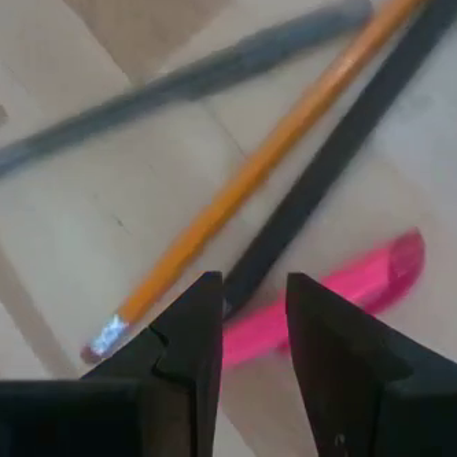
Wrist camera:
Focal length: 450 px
If a tape measure were stretched from the grey pen at pixel 172,84 to the black pen at pixel 346,143, which way would it unroll in the image, left or right?
Answer:
Right.
If the photo were rotated 180 degrees, would the grey pen at pixel 172,84 be to the left or right of the black pen at pixel 346,143?
Answer:
Right.
